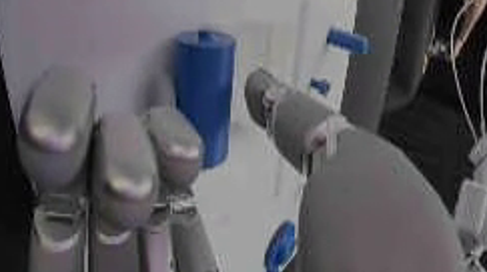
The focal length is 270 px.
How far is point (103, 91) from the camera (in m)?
0.123
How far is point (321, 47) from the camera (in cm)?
26.2
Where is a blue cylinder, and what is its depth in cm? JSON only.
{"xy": [205, 59], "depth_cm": 13.0}
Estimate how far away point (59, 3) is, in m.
0.096
